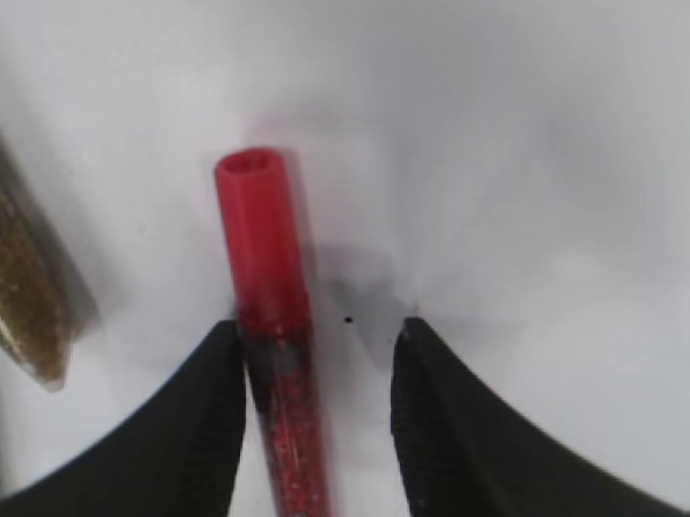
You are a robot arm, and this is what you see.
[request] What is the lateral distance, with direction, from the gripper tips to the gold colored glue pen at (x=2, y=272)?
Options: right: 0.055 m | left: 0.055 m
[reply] left: 0.055 m
